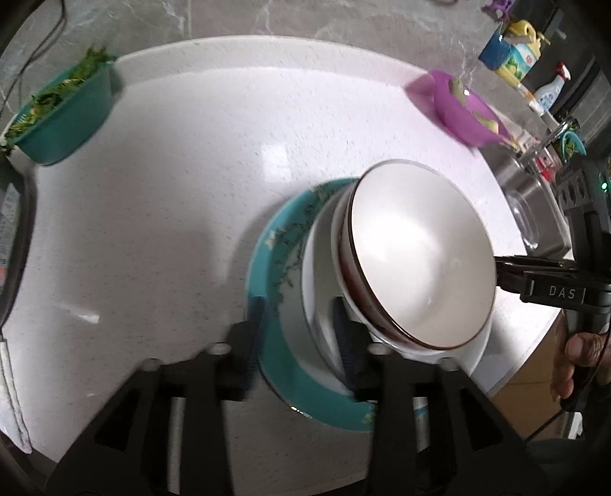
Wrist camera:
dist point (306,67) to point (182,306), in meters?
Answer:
About 0.384 meters
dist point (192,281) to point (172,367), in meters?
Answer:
About 0.102 meters
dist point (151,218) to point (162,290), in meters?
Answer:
About 0.061 meters
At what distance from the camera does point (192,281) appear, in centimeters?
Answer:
About 15.9 centimeters
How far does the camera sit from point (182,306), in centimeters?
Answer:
About 15.1 centimeters
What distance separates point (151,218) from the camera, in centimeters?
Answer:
About 16.5 centimeters
